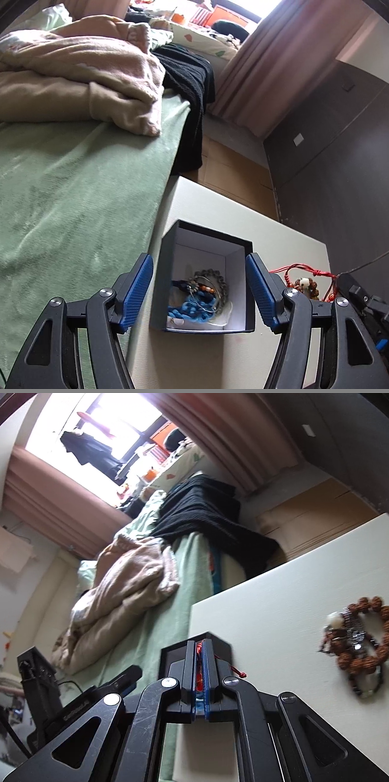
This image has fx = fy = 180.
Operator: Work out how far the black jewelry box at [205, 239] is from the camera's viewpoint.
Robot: Roughly 8.6 inches from the viewpoint.
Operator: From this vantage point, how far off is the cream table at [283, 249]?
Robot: It's 12.9 inches away.
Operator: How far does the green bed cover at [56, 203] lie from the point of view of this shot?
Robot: 7.6 inches from the camera.
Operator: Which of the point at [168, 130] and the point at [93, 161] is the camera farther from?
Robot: The point at [168, 130] sits farther back.
